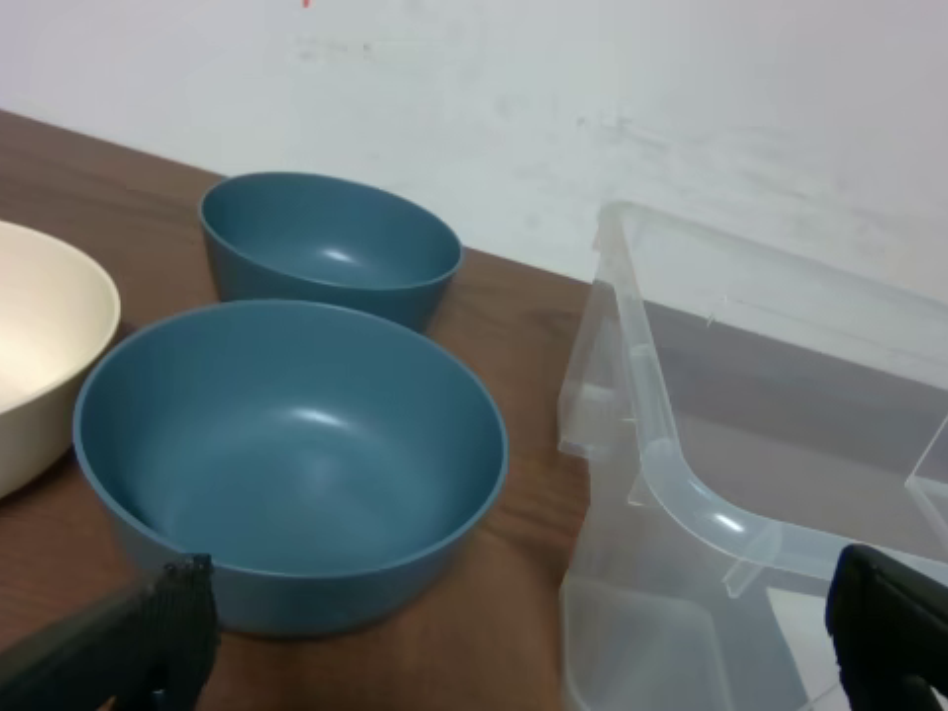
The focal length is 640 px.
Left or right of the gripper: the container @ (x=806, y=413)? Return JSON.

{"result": "right"}

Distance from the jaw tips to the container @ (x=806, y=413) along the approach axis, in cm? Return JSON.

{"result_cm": 32.4}

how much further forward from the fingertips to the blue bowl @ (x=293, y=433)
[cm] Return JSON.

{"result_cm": 20.7}

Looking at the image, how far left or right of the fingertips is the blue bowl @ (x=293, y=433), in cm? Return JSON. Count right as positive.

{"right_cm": -11.1}

